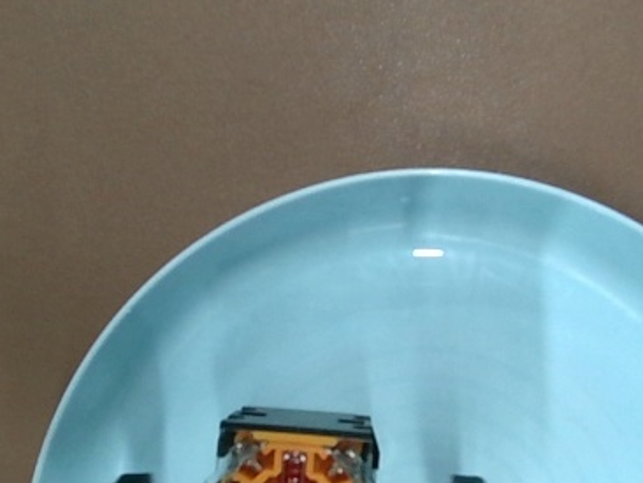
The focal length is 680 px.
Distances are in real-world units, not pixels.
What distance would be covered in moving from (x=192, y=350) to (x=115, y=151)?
0.056 m

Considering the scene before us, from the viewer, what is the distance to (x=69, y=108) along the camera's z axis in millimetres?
181

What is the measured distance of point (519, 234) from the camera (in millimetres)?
159

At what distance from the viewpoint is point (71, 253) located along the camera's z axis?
17.8 cm

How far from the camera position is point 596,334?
0.160m

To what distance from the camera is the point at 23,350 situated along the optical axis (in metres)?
0.177

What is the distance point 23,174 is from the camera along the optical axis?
0.180 meters

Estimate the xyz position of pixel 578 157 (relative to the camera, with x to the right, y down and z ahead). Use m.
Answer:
(0.065, -0.021, 0.170)

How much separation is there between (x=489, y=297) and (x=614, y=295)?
0.095 feet

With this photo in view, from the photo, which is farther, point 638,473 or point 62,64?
point 62,64

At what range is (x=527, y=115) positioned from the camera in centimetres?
17.2

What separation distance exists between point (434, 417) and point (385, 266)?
3.9 centimetres

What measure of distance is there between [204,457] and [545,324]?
0.089 m

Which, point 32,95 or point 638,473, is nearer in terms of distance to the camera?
point 638,473

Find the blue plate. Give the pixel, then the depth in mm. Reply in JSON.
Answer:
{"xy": [619, 369], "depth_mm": 159}

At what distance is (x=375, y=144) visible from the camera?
17.4 centimetres

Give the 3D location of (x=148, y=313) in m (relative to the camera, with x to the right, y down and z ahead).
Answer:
(-0.040, 0.017, 0.158)
